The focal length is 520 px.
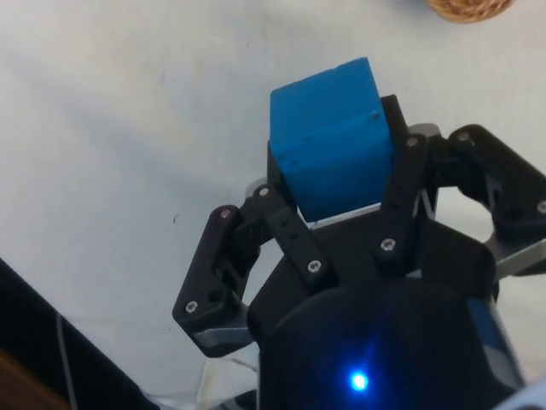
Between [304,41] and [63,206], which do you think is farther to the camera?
[63,206]

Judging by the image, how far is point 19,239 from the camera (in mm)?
610

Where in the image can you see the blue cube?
[333, 137]

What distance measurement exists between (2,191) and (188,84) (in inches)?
9.93

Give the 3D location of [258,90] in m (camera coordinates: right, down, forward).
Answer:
(-0.015, -0.110, 0.461)

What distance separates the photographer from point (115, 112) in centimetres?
48.5

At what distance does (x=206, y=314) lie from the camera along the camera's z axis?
0.152m

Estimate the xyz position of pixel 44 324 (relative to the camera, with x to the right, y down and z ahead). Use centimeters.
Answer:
(-32.6, 15.6, 74.3)

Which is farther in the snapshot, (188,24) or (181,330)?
(181,330)

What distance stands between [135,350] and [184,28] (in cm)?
50.2

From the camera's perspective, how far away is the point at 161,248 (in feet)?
2.000

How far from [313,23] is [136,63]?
0.511ft

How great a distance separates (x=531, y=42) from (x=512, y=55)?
0.017m

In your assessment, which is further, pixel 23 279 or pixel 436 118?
pixel 23 279

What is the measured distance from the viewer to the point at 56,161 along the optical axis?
1.731 feet

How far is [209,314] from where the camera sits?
152 millimetres

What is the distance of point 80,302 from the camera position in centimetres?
68.9

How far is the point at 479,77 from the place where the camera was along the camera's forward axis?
444 mm
